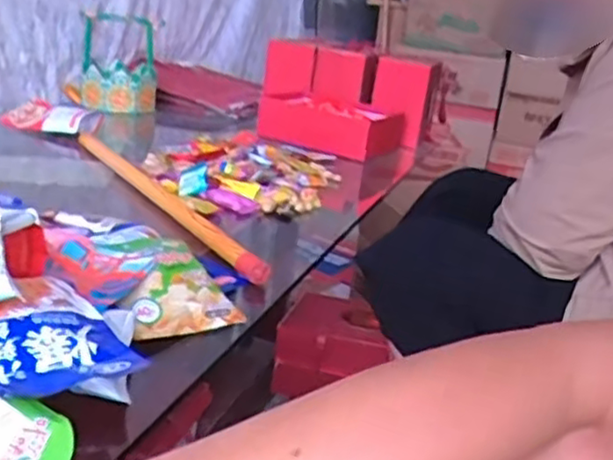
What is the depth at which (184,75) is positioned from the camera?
1.659 meters

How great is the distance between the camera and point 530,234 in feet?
2.726

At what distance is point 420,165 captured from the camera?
279.6cm

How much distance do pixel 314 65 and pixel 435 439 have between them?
1.468 meters

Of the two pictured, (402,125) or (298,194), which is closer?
(298,194)

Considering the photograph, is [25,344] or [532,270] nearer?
[25,344]

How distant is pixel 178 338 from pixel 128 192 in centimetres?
45.8

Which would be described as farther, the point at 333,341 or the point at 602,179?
the point at 333,341

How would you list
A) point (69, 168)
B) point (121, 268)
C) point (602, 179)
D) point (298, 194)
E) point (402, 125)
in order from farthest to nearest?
point (402, 125), point (69, 168), point (298, 194), point (602, 179), point (121, 268)

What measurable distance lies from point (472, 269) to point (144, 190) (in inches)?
19.03

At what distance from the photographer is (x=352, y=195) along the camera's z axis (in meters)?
1.426

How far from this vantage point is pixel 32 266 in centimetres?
62.7

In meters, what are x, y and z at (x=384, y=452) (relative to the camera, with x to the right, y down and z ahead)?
(0.030, 0.086, 0.266)

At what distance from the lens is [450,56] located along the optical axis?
256.5 cm

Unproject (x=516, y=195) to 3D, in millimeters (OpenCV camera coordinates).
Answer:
(260, -43, 847)

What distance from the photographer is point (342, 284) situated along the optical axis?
1868 millimetres

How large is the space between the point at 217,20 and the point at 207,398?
1467 mm

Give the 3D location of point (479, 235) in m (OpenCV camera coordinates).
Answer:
(0.225, 0.007, 0.889)

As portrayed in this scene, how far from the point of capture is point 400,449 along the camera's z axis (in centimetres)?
26.7

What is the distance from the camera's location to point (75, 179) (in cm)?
136.0

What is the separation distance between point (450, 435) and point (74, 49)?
1.495 meters

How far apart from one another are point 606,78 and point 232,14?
1.657 metres

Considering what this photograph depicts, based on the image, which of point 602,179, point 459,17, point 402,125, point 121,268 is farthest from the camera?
point 459,17
